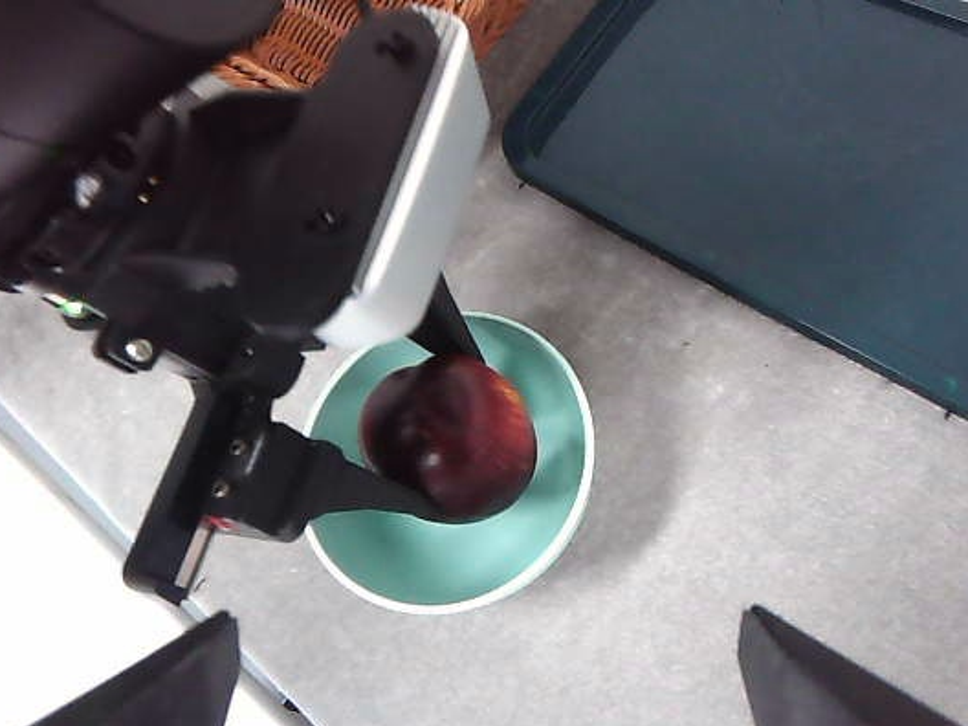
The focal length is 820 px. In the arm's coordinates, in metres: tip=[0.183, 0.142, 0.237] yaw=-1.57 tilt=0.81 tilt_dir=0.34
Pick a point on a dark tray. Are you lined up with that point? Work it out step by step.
Dark tray: at (805, 165)
Where the gripper would land if lowered straight down: (673, 721)
Gap right in the image ≈ 0.074 m
Gap up in the image ≈ 0.227 m
Image right, in the arm's axes = (cos(yaw), sin(yaw)) = (cos(-1.57), sin(-1.57)) = (0.001, -1.000)
Image up, in the arm's axes = (-sin(yaw), cos(yaw)) = (1.000, 0.001)
Move = gap right × image right + gap up × image up = 0.074 × (0.001, -1.000) + 0.227 × (1.000, 0.001) = (0.227, -0.074) m
New position = tip + move = (0.183, 0.142) + (0.227, -0.074) = (0.410, 0.068) m
Length of the move = √(0.227² + (-0.074)²) = 0.239 m
Lined up (within 0.02 m)? 0.239 ≥ 0.02, so no
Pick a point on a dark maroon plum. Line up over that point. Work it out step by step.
Dark maroon plum: at (451, 439)
Where the gripper would land if lowered straight down: (673, 721)
Gap right in the image ≈ -0.049 m
Gap up in the image ≈ 0.077 m
Image right, in the arm's axes = (cos(yaw), sin(yaw)) = (cos(-1.57), sin(-1.57)) = (0.001, -1.000)
Image up, in the arm's axes = (-sin(yaw), cos(yaw)) = (1.000, 0.001)
Move = gap right × image right + gap up × image up = -0.049 × (0.001, -1.000) + 0.077 × (1.000, 0.001) = (0.077, 0.049) m
New position = tip + move = (0.183, 0.142) + (0.077, 0.049) = (0.260, 0.191) m
Length of the move = √(0.077² + 0.049²) = 0.091 m
Lined up already (within 0.02 m)? 0.091 ≥ 0.02, so no
